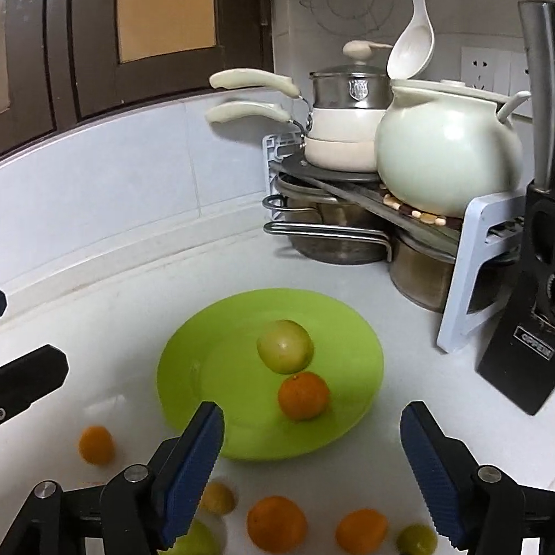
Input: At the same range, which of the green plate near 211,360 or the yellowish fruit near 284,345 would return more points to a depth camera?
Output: the green plate
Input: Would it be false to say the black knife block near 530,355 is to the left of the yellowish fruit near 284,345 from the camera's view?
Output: yes
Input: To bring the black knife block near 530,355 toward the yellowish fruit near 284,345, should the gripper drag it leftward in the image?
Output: yes
